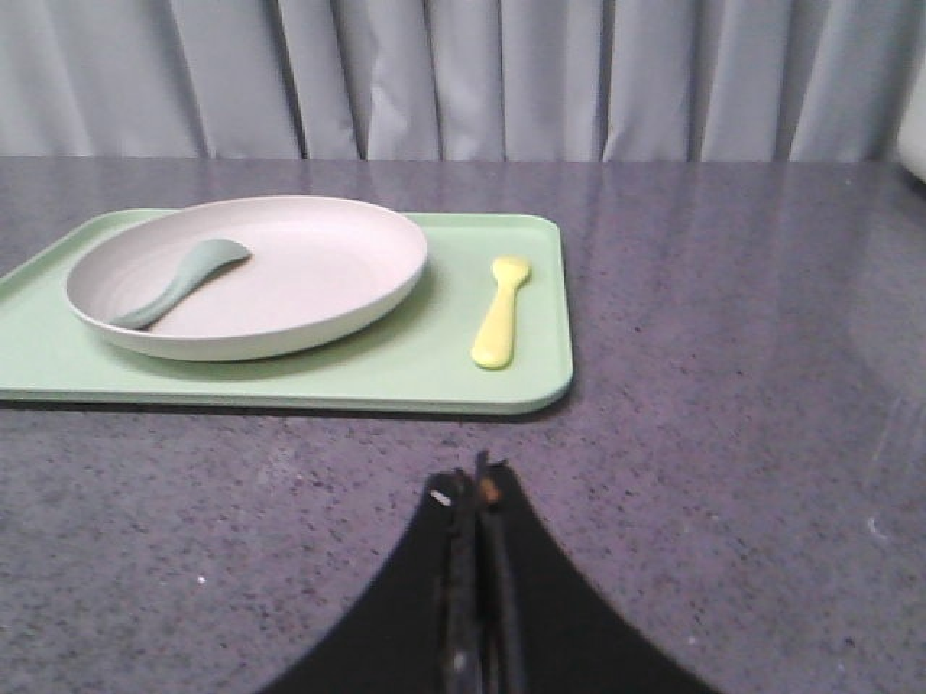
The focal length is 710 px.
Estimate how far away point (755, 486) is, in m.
0.311
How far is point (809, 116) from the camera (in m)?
0.708
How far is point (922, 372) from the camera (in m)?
0.386
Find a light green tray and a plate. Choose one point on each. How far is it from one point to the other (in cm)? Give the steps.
Light green tray: pixel (402, 365), depth ≈ 39.8 cm
Plate: pixel (336, 260), depth ≈ 52.0 cm
Offset across the image ≈ 9.1 cm
Depth offset = 52.0 - 39.8 = 12.2 cm
Distance = √(offset across the image² + depth offset²) = √(9.1² + 12.2²) = 15.2 cm
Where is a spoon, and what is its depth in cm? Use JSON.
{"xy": [210, 256], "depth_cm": 49.5}
